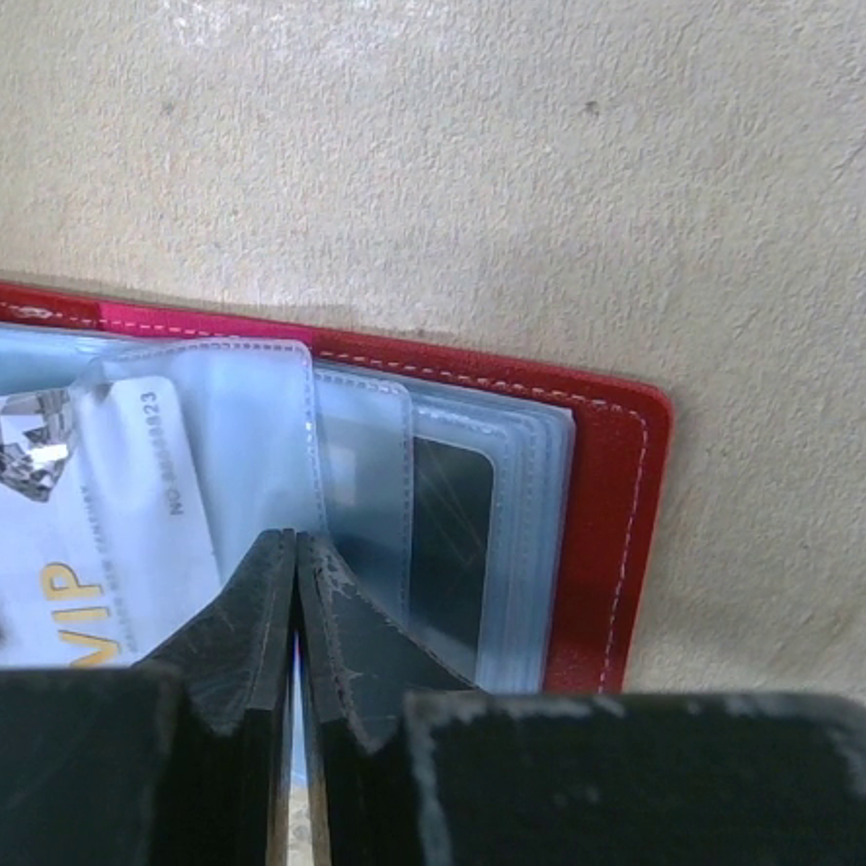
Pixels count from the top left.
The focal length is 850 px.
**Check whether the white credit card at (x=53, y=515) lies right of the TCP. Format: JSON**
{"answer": false}

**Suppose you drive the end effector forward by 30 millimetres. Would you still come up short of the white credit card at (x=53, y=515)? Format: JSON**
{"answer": false}

